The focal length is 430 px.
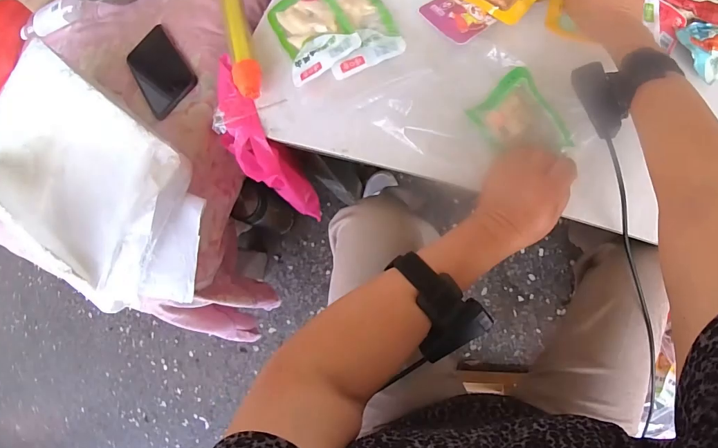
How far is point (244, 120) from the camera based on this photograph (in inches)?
17.55

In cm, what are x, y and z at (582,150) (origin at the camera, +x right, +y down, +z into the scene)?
(22.0, -7.6, 37.7)

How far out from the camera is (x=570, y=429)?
0.230 m

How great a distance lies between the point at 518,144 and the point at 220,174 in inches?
15.90

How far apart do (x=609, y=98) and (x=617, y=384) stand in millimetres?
301

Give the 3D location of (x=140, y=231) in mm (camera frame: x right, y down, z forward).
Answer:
(-245, 6, 423)

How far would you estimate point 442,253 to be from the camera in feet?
1.163

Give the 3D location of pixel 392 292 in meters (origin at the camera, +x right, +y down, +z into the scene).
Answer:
(0.025, 0.053, 0.327)

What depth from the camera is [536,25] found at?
40.9cm

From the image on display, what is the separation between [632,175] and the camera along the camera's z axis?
1.064 ft

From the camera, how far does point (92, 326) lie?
3.316 ft

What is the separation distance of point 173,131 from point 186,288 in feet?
0.650

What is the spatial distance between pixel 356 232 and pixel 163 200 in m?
0.232

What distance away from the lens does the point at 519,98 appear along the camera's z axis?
373mm

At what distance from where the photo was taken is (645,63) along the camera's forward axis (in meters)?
0.296

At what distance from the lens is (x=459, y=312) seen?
35.6cm
